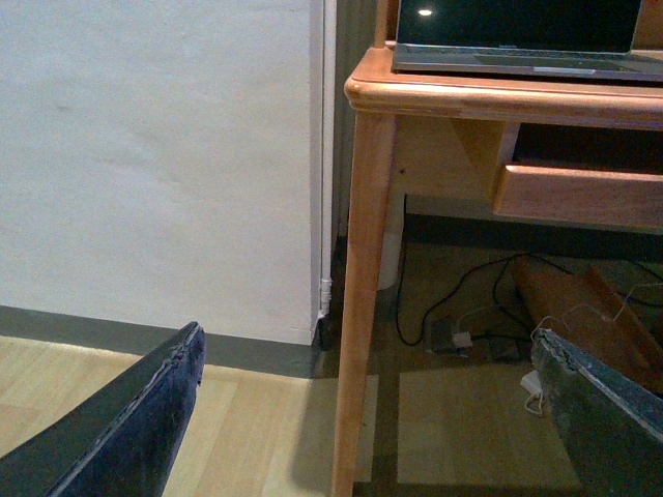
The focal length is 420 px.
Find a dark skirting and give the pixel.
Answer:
(125, 333)

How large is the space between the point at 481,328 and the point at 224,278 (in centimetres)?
73.7

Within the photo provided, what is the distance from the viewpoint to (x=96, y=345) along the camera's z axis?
3.562ft

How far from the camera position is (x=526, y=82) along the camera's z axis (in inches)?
14.57

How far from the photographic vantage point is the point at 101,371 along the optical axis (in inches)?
40.56

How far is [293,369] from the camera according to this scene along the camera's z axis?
3.364 feet

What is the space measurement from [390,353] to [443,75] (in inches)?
32.43

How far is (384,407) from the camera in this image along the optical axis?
95.1 cm

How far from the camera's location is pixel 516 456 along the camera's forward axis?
853 mm

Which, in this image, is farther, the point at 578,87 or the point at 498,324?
the point at 498,324

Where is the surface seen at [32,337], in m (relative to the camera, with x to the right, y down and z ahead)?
(-0.807, 0.225, 1.107)

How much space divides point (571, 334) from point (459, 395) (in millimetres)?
327

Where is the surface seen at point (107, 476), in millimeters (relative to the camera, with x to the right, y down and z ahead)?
(-35, 35, 65)

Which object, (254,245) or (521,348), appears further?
(521,348)

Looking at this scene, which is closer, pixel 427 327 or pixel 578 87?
pixel 578 87

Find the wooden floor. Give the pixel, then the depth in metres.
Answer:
[259,414], 0.930 metres

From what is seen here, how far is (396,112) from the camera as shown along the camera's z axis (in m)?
0.367

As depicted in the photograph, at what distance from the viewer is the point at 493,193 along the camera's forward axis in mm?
377

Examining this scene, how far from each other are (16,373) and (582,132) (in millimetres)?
1273
